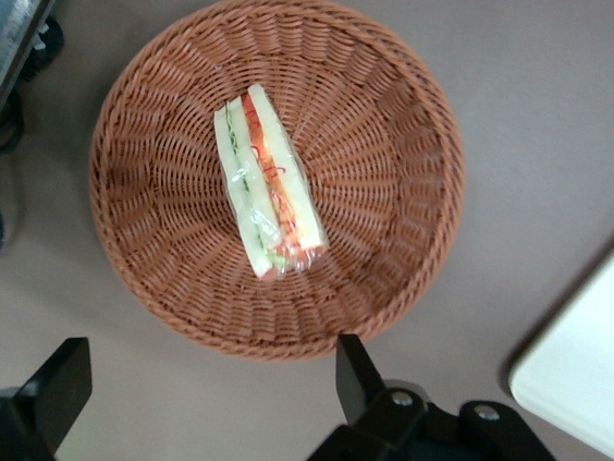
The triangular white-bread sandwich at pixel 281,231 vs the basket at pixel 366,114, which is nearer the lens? The triangular white-bread sandwich
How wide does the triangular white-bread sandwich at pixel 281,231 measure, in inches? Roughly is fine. 2 inches
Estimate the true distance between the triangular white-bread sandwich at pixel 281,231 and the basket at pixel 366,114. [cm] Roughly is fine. 15 centimetres
